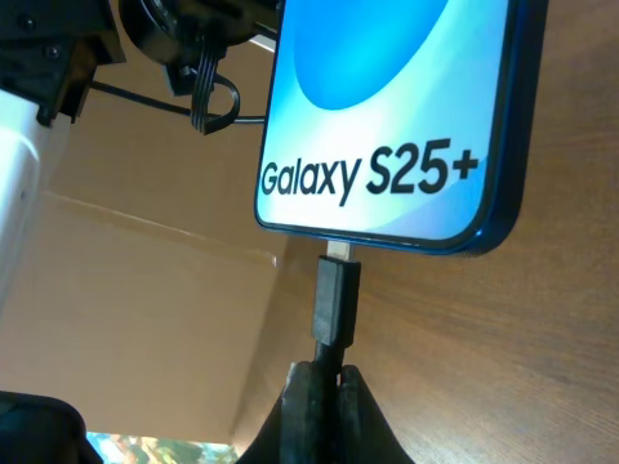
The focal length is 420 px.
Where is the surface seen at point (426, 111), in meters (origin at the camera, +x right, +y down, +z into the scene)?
(0.020, -0.021, 0.070)

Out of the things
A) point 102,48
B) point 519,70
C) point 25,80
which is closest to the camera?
point 519,70

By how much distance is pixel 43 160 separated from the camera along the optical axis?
20.3cm

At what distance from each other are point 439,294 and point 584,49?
10.33 inches

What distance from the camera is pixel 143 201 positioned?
0.801 m

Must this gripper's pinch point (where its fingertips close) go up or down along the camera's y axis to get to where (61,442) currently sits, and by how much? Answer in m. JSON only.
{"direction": "down", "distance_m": 0.102}

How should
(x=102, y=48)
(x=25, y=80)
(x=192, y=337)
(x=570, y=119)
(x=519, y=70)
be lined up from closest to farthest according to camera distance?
(x=519, y=70) → (x=25, y=80) → (x=102, y=48) → (x=570, y=119) → (x=192, y=337)

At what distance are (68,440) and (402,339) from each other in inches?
12.55

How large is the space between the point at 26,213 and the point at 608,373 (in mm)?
353

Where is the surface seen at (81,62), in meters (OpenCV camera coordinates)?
(-0.107, -0.080, 0.202)

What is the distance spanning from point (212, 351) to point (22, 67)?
755 millimetres

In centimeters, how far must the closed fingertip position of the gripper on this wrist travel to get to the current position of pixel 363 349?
45.1

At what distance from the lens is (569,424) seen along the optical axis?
0.274m

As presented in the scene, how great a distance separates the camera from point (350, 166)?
0.275 ft

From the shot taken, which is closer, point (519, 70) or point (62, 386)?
point (519, 70)

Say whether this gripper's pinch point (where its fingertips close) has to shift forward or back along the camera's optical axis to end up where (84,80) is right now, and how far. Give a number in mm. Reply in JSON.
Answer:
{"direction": "forward", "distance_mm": 126}

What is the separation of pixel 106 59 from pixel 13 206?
8.7 cm

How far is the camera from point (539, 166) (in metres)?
0.359

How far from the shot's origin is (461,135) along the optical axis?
0.211 feet

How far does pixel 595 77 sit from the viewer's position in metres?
0.333

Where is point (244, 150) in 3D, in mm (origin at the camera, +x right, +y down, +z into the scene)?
(-129, -164, 848)

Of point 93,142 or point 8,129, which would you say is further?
point 93,142

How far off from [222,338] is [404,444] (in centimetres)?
53.0

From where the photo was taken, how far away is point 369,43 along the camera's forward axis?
8.4 cm

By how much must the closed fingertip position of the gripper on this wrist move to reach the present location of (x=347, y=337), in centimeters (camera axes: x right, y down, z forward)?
(0.3, -1.1, -0.2)

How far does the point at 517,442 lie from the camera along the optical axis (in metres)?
0.305
